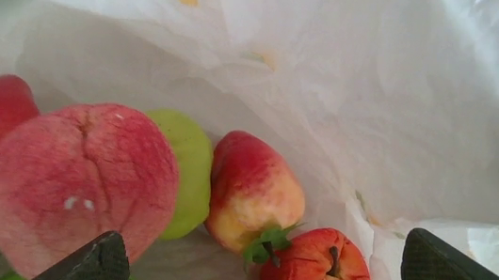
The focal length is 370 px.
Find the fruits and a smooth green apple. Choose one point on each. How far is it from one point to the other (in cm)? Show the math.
Fruits: pixel (245, 179), depth ~ 20.7 cm
Smooth green apple: pixel (186, 171), depth ~ 18.7 cm
Difference in the image plane ~ 3.0 cm
Depth difference = 20.7 - 18.7 = 2.0 cm
Distance = sqrt(difference in the image plane**2 + depth difference**2) = sqrt(3.0**2 + 2.0**2) = 3.6 cm
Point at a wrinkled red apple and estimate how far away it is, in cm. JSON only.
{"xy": [318, 278], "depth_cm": 19.8}
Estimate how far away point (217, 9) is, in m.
0.303
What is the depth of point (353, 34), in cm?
38.1
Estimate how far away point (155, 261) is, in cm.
20.8
